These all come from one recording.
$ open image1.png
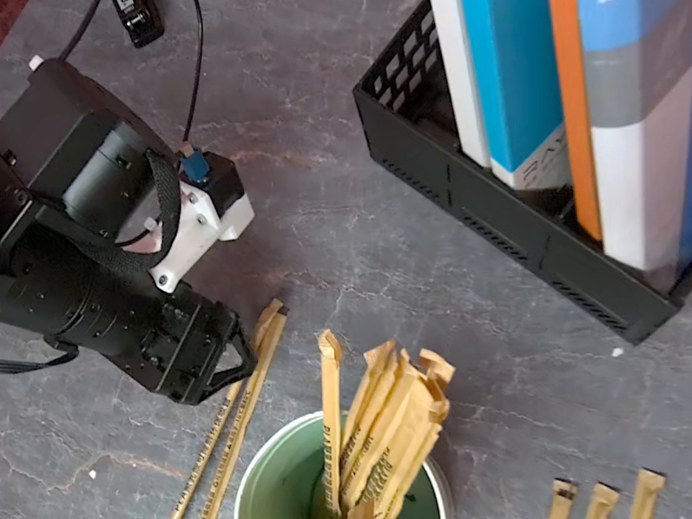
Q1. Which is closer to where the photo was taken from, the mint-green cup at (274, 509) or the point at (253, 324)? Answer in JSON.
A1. {"value": "mint-green cup at (274, 509)"}

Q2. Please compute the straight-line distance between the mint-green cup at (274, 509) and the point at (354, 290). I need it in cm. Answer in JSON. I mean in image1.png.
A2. {"value_cm": 19.6}

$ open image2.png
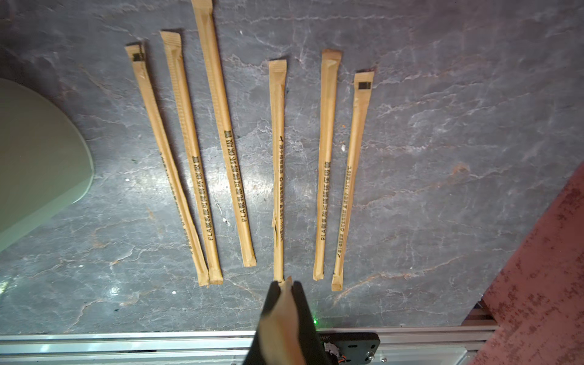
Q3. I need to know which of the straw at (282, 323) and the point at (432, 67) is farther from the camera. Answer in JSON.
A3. {"value": "point at (432, 67)"}

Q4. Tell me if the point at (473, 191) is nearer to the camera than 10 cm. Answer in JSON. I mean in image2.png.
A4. {"value": false}

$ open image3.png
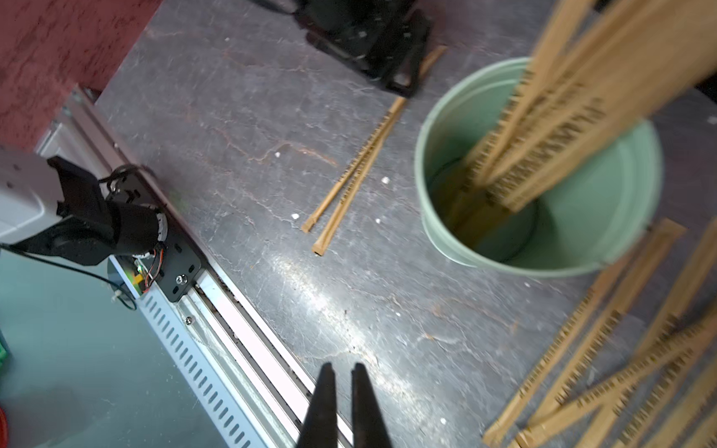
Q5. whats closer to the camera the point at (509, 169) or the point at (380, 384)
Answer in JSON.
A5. {"value": "point at (509, 169)"}

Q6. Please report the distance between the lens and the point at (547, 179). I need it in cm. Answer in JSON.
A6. {"value_cm": 17.5}

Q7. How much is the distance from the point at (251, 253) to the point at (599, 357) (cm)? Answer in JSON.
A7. {"value_cm": 37.0}

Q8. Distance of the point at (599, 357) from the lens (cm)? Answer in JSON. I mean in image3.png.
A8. {"value_cm": 25.9}

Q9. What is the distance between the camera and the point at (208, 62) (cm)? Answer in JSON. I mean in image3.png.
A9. {"value_cm": 40.0}

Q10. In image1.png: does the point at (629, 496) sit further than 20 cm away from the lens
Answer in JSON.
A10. {"value": true}

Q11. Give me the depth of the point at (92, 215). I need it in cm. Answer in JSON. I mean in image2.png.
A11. {"value_cm": 20.4}

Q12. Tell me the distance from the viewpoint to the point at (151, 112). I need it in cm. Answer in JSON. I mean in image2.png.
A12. {"value_cm": 16.5}

